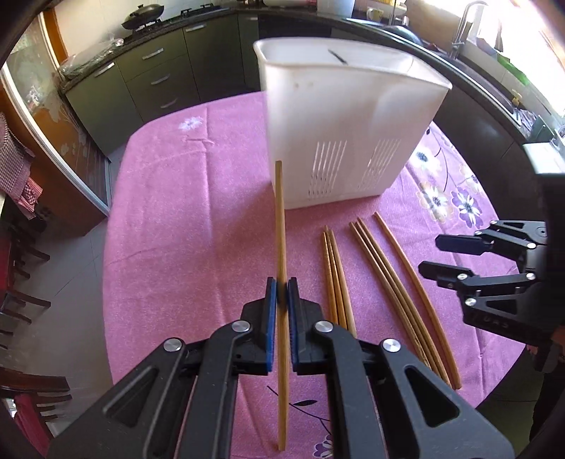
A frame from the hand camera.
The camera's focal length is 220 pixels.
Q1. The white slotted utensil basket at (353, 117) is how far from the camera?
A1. Maybe 125 millimetres.

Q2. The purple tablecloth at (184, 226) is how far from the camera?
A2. Maybe 224 millimetres.

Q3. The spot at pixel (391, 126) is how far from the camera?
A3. Maybe 135 millimetres.

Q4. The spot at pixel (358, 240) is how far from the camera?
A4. Maybe 214 millimetres.

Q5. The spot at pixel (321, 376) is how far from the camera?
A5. Maybe 160 millimetres.

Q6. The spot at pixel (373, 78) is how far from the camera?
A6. Maybe 96 millimetres.

